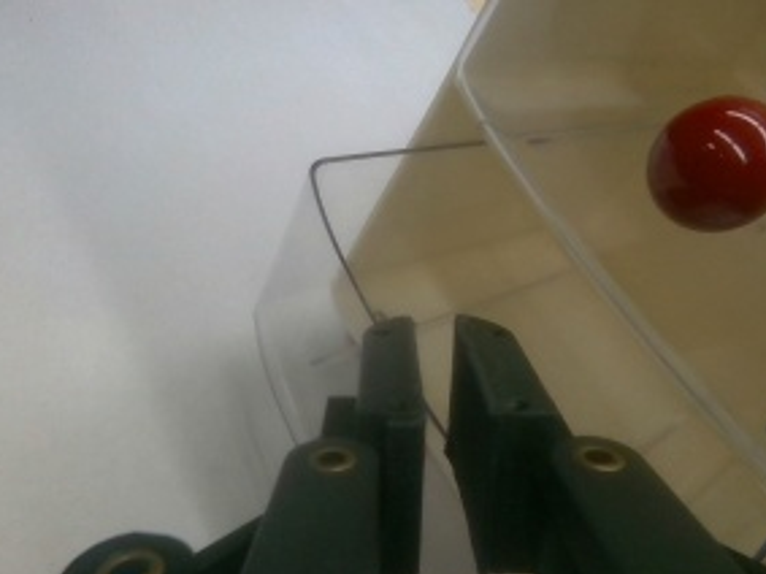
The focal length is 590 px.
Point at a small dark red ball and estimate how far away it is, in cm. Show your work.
Pixel: (721, 155)
Endpoints: (721, 98), (721, 228)
Span in the image = 228 - 98 = 130 px
Physical span ≈ 1.7 cm
Depth = focal length · physical span / span in the image = 590 · 1.7 / 130 = 7.7 cm
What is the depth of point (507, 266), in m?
0.239
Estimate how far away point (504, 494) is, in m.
0.074
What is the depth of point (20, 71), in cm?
22.2
